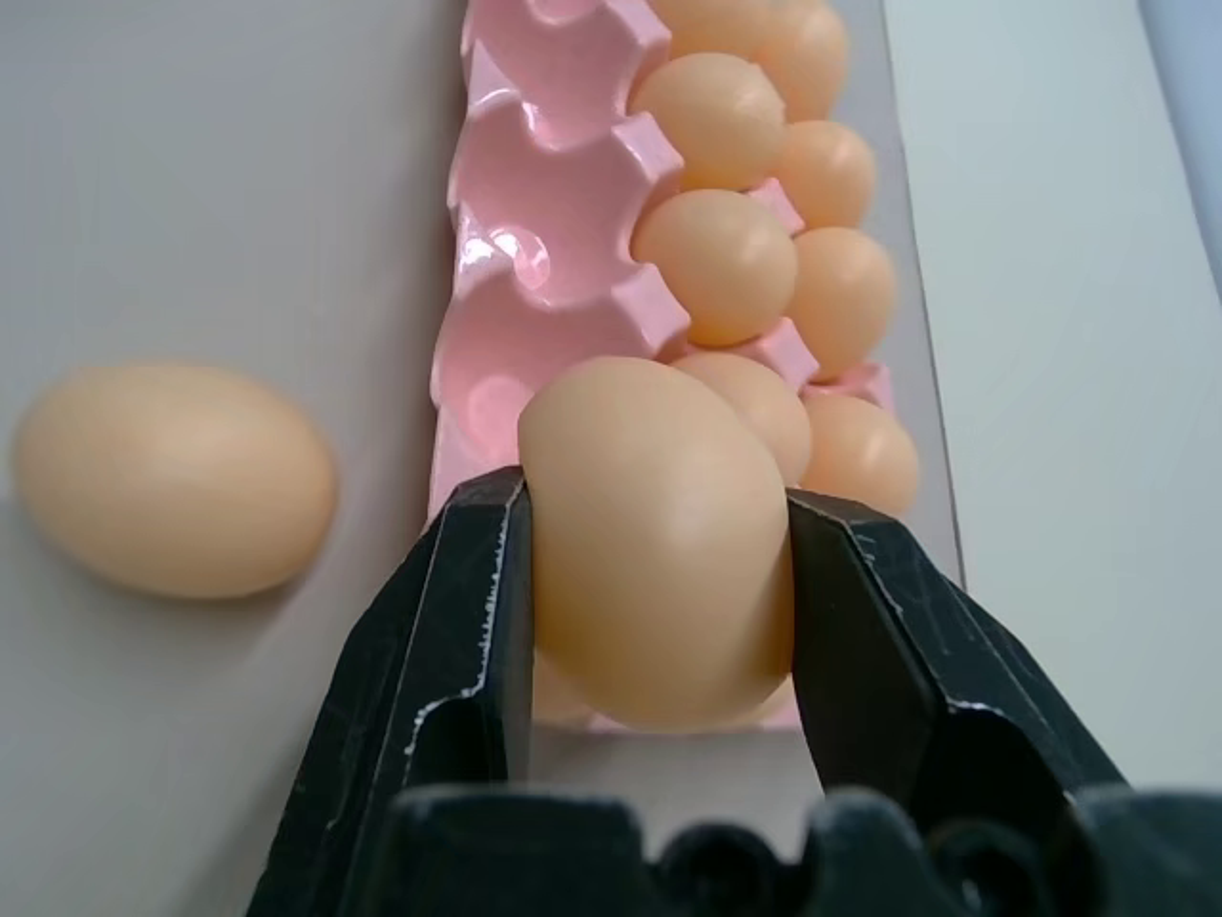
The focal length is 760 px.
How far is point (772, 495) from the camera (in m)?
0.093
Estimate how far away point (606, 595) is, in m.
0.087
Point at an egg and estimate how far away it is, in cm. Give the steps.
Position in the image: (172, 476)
Opposite edges: (165, 594), (182, 366)
Size in the image = √((182 − 165)² + (594 − 366)²) = 229 px
Actual size ≈ 3.6 cm
Distance = focal length × actual size / size in the image = 760 × 3.6 / 229 = 11.9 cm
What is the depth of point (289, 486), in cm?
12.4
